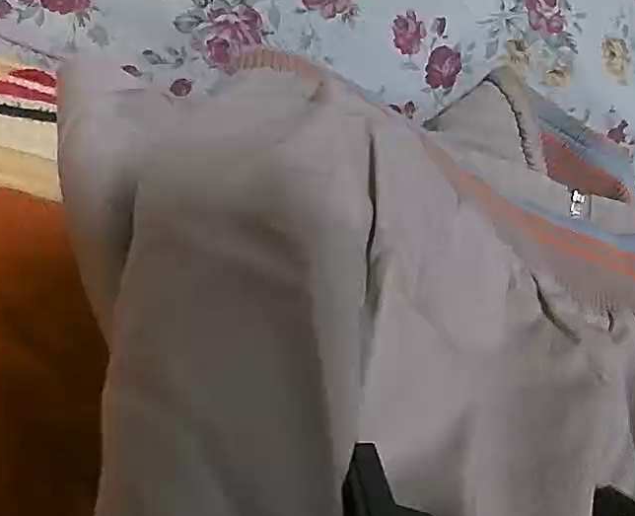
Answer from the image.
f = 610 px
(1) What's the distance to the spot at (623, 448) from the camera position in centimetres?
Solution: 19.3 centimeters.
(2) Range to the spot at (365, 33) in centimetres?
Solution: 25.3 centimeters.
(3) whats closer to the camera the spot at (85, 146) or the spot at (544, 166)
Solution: The spot at (85, 146).
